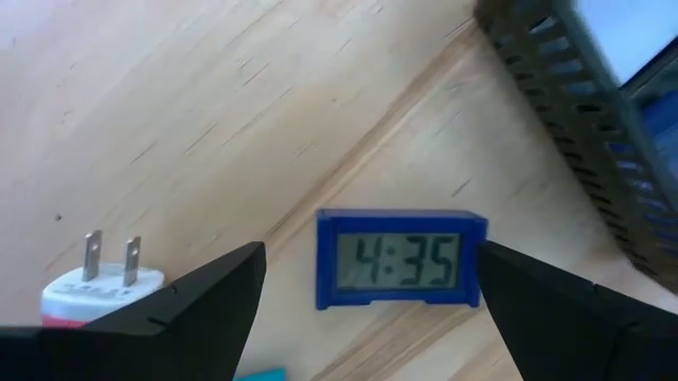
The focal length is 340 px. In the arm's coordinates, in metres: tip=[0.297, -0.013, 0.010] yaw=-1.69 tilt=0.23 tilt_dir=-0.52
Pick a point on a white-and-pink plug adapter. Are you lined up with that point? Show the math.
White-and-pink plug adapter: pixel (101, 286)
Spot straight below the gripper: (366, 241)
Gap right in the image ≈ -0.087 m
Gap up in the image ≈ -0.010 m
Image right, in the arm's axes = (cos(yaw), sin(yaw)) = (cos(-1.69), sin(-1.69)) = (-0.119, -0.993)
Image up, in the arm's axes = (-sin(yaw), cos(yaw)) = (0.993, -0.119)
Move = gap right × image right + gap up × image up = -0.087 × (-0.119, -0.993) + (-0.010) × (0.993, -0.119) = (0.000, 0.088) m
Target = tip + move = (0.297, -0.013) + (0.000, 0.088) = (0.297, 0.075) m
Distance to move = √(0.000² + 0.088²) = 0.088 m
Lined up (within 0.02 m)? 0.088 ≥ 0.02, so no
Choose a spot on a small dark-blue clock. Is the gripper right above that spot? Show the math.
Small dark-blue clock: pixel (400, 259)
Spot straight below the gripper: (366, 241)
Gap right in the image ≈ 0.013 m
Gap up in the image ≈ -0.008 m
Image right, in the arm's axes = (cos(yaw), sin(yaw)) = (cos(-1.69), sin(-1.69)) = (-0.119, -0.993)
Image up, in the arm's axes = (-sin(yaw), cos(yaw)) = (0.993, -0.119)
Move = gap right × image right + gap up × image up = 0.013 × (-0.119, -0.993) + (-0.008) × (0.993, -0.119) = (-0.009, -0.012) m
Target = tip + move = (0.297, -0.013) + (-0.009, -0.012) = (0.288, -0.025) m
Distance to move = √((-0.009)² + (-0.012)²) = 0.015 m
Lined up (within 0.02 m)? 0.015 < 0.02, so yes
